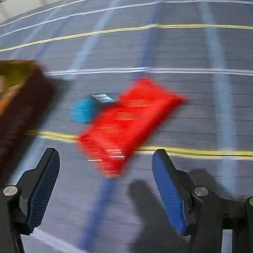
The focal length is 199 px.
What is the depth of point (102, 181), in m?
0.170
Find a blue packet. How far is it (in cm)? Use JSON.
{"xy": [82, 109], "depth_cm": 20.5}
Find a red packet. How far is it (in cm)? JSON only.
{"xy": [129, 122], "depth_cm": 18.7}
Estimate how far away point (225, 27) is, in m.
0.256
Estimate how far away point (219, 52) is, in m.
0.226
